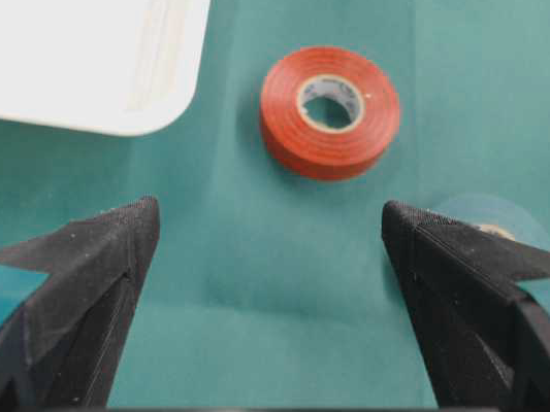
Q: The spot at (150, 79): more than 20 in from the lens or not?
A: no
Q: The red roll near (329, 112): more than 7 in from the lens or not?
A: yes
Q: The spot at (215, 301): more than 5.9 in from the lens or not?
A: yes
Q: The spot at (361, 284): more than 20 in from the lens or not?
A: no
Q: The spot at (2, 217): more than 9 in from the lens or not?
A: yes
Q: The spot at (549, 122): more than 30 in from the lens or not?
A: no
